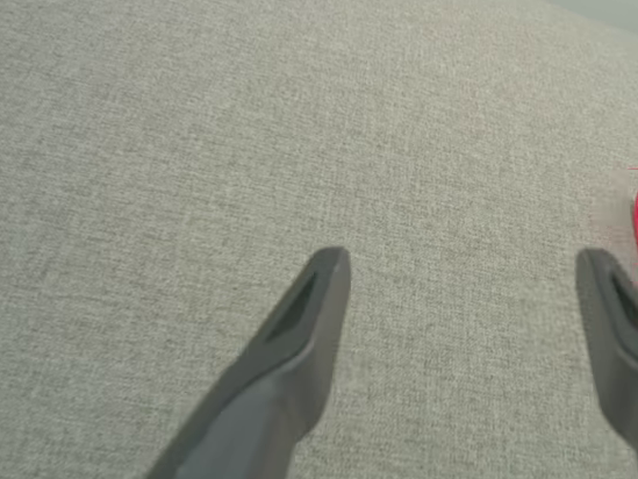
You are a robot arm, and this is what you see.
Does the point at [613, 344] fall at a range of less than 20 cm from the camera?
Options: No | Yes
Yes
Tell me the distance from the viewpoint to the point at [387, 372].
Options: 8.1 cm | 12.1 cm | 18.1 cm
18.1 cm
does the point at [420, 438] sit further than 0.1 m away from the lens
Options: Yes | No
Yes
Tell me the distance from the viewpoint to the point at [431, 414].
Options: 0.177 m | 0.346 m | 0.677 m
0.177 m
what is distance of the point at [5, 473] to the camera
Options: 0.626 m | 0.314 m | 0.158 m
0.158 m
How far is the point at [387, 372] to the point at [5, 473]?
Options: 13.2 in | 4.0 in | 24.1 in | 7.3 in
4.0 in
